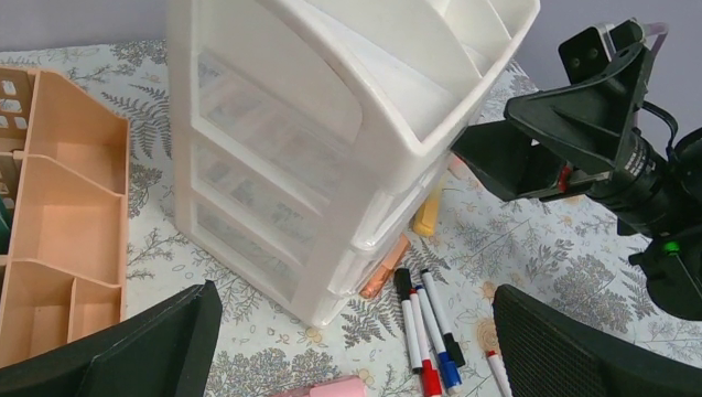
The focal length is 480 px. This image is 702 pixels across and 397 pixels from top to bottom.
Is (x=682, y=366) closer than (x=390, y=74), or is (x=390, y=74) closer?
(x=682, y=366)

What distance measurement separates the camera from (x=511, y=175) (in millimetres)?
373

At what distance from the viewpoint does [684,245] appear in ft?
1.166

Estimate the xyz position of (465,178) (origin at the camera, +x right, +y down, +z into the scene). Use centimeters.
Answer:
(14.6, -2.5, 60.3)

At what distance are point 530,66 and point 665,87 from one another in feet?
0.737

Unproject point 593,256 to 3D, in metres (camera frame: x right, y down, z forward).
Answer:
(0.317, 0.076, 0.605)

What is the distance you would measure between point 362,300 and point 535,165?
0.202m

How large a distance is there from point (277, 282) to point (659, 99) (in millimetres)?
641

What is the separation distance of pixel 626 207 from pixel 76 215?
43.8 cm

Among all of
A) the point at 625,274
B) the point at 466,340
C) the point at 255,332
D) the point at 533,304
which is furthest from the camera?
the point at 625,274

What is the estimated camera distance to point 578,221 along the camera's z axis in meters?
0.634

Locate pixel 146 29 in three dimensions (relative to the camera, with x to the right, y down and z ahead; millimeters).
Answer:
(-228, -187, 542)

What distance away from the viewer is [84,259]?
14.54 inches

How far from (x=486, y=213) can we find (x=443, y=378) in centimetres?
22.5

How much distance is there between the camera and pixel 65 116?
1.363 feet

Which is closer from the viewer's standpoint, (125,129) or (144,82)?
(125,129)

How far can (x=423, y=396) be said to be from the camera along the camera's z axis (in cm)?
42.2

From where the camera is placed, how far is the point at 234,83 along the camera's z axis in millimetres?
277

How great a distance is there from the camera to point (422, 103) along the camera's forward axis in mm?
304

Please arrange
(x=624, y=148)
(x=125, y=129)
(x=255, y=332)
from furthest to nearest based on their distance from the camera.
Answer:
1. (x=125, y=129)
2. (x=255, y=332)
3. (x=624, y=148)

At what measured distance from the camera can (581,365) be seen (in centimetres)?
8.6

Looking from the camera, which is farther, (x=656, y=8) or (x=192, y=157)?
(x=656, y=8)

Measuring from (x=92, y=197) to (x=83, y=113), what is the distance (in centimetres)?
8.5
